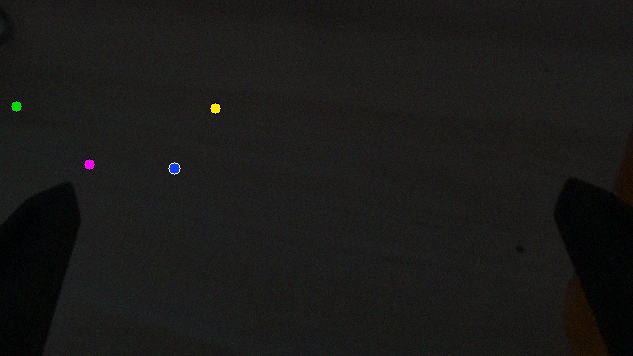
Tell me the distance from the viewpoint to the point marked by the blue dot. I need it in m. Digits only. 0.24
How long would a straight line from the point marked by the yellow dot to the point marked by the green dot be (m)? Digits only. 0.10
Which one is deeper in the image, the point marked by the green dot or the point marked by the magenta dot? point marked by the green dot
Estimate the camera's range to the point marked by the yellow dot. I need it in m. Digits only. 0.28
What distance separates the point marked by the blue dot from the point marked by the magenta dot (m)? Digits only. 0.04
